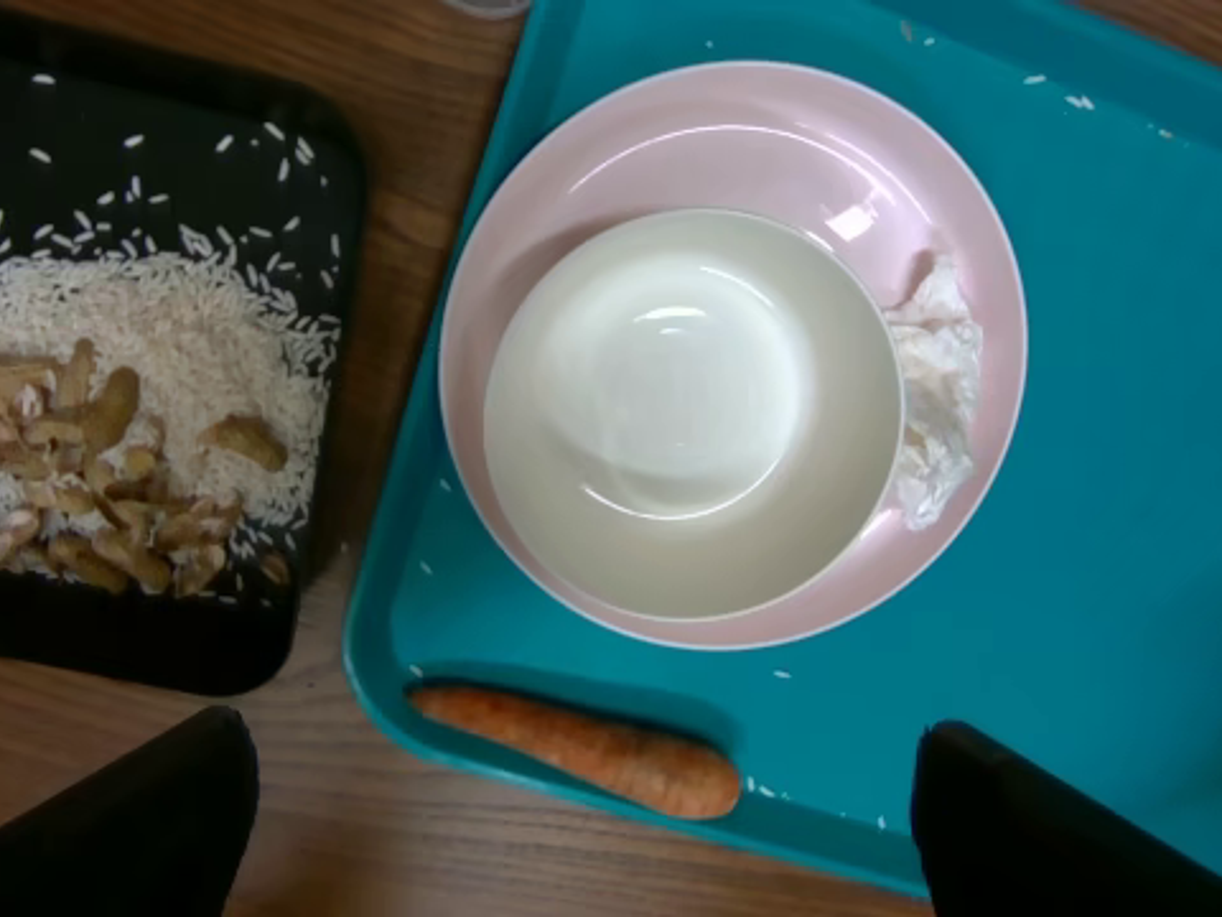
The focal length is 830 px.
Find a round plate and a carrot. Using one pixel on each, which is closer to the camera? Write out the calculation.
Round plate: at (775, 141), depth ~ 25.5 cm
Carrot: at (650, 765), depth ~ 29.3 cm
Depths: 25.5 < 29.3
Answer: round plate
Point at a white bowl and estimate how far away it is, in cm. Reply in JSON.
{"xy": [696, 390], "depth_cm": 27.7}
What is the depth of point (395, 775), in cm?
31.8
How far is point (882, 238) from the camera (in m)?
0.265
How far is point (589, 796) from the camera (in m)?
0.302
